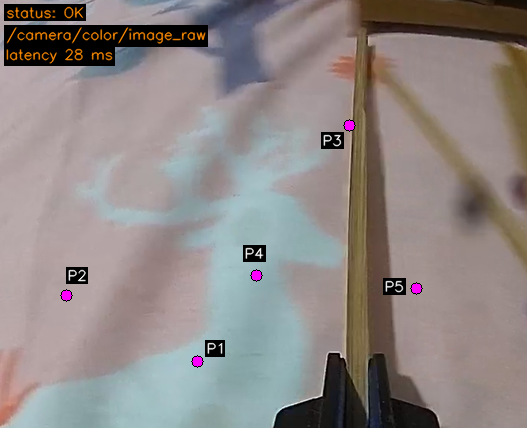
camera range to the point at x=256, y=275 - 6 in
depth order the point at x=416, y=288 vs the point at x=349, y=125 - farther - The point at x=349, y=125
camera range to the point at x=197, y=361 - 5 in
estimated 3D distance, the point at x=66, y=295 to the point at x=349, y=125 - 5 in
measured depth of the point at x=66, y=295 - 6 in
